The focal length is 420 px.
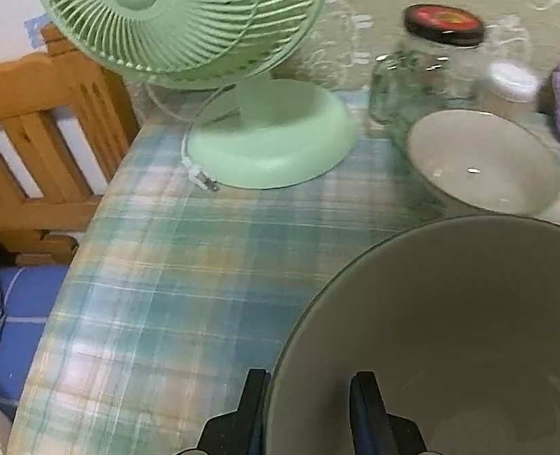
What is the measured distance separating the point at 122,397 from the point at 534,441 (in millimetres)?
251

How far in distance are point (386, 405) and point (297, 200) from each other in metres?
0.250

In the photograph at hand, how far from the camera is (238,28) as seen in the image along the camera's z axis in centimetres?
22.8

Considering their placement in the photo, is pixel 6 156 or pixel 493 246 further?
pixel 6 156

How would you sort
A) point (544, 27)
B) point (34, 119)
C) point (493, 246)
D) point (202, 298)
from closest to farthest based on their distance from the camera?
point (493, 246), point (202, 298), point (544, 27), point (34, 119)

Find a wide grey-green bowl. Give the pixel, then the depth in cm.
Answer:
[474, 330], 13.0 cm

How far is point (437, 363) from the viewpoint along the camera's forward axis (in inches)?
5.24

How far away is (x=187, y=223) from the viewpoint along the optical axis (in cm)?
35.7

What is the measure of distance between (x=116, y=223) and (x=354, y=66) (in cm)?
31.4

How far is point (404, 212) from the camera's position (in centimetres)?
34.2

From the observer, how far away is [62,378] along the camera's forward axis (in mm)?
269

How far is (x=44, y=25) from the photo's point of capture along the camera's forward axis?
43.0 cm

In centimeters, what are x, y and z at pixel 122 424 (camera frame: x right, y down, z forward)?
(-11.0, 13.0, 24.5)

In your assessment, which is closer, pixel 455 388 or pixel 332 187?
pixel 455 388

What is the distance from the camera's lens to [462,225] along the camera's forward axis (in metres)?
0.119

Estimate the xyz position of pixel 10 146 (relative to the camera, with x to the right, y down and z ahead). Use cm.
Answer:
(-46.0, -14.9, 59.5)

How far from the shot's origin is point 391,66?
12.94 inches

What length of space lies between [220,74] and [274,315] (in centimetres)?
17.8
